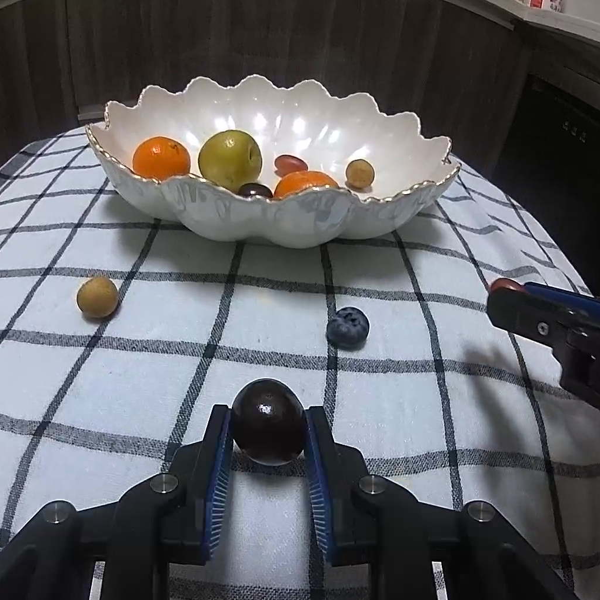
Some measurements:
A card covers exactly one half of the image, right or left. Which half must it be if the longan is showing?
right
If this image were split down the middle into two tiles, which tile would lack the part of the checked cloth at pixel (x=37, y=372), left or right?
right
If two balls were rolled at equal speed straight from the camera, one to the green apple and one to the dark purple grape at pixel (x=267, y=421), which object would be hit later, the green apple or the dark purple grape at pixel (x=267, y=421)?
the green apple
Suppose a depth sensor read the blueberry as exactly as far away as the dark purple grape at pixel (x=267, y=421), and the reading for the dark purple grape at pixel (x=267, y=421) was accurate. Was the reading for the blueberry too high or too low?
too low
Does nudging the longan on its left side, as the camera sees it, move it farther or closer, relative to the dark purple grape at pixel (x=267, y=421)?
closer
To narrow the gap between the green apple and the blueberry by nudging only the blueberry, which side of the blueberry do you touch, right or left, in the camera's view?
right
